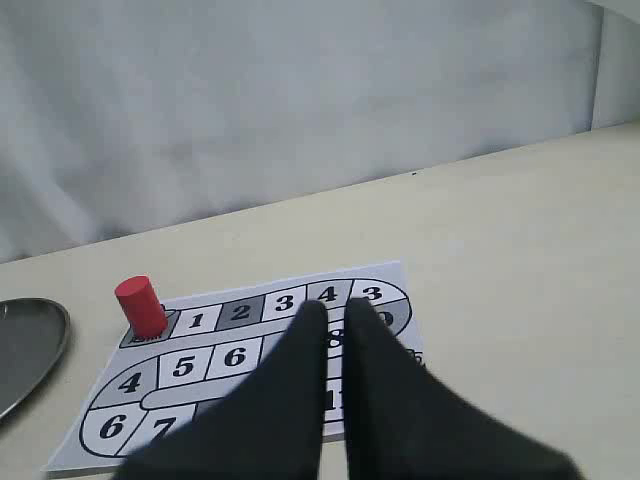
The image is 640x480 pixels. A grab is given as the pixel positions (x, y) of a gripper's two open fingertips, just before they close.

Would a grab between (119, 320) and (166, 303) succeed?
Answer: Yes

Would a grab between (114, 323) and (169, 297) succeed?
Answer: Yes

